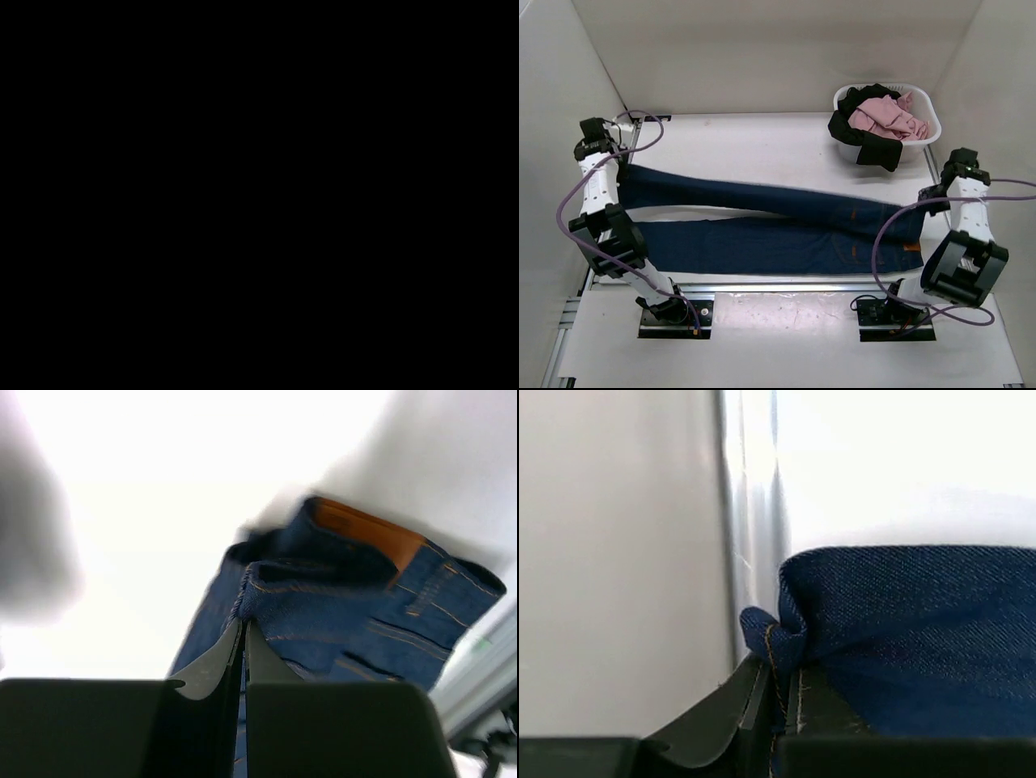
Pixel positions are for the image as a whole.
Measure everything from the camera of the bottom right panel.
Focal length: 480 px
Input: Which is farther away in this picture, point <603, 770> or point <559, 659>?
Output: point <559, 659>
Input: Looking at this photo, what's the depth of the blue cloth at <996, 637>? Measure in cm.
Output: 16.8 centimeters
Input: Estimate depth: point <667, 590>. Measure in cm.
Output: 35.0 centimeters
